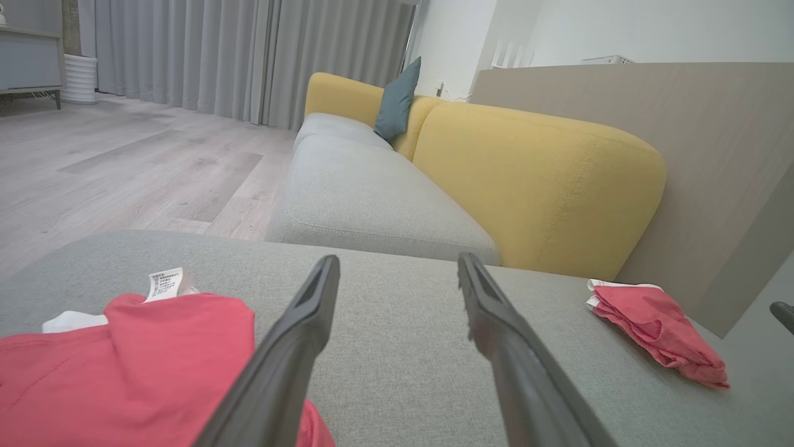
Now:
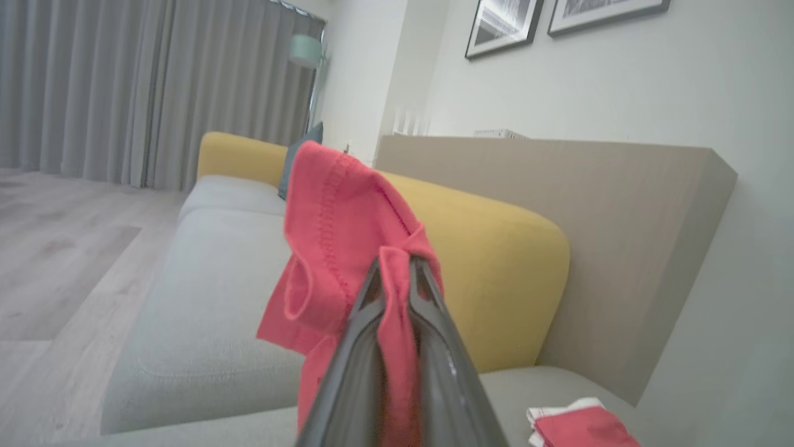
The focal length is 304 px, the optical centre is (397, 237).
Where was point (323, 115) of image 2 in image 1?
[421, 52]
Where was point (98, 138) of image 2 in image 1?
[226, 79]
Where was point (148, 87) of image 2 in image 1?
[265, 31]
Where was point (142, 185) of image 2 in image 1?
[260, 123]
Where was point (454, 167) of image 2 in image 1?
[553, 99]
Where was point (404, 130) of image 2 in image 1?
[504, 64]
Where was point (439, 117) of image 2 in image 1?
[544, 50]
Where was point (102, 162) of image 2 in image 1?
[229, 101]
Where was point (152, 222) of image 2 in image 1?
[270, 152]
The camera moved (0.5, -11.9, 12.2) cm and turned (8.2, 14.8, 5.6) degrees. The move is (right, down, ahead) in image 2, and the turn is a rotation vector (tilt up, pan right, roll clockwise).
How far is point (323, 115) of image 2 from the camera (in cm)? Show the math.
Match in image 1: (421, 52)
Lens distortion: small
Without the rotation = (421, 52) rotated by (-8.2, -14.8, -5.6) degrees = (328, 107)
Shift in y = 107 - 115 = -8 px, too small to triangulate
Depth ~ 293.0 cm
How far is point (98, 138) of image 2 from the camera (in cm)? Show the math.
Match in image 1: (226, 79)
Lens distortion: too large to triangulate
Depth ~ 258.9 cm
